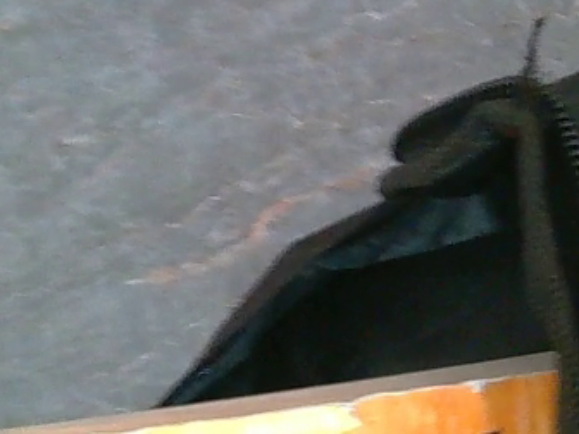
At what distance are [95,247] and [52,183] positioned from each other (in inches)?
2.62

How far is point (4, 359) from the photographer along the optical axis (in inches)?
18.98

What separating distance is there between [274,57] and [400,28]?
0.276 feet

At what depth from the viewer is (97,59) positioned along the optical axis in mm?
509

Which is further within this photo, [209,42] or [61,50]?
[61,50]

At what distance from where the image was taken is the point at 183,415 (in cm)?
14.6

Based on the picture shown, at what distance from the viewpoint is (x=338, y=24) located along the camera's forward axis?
16.44 inches

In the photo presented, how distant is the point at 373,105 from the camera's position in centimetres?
39.3

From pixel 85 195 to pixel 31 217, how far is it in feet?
0.159

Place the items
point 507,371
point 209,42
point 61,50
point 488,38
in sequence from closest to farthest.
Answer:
point 507,371, point 488,38, point 209,42, point 61,50

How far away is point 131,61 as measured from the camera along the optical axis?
19.37 inches

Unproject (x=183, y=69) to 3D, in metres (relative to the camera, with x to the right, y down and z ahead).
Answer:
(-0.070, -0.099, 0.467)

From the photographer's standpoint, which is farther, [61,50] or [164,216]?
[61,50]

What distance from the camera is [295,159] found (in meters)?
0.409

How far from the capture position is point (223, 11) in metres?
0.464

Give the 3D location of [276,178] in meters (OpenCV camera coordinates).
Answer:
(-0.007, -0.023, 0.412)

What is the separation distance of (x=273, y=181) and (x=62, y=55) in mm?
217

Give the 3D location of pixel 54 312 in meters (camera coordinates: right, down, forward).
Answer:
(-0.155, 0.064, 0.470)

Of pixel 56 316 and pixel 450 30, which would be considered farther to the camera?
pixel 56 316

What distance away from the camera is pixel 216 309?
1.347 ft

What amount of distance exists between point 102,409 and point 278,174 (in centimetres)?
18.3

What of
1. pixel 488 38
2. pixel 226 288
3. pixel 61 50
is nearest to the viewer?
pixel 488 38
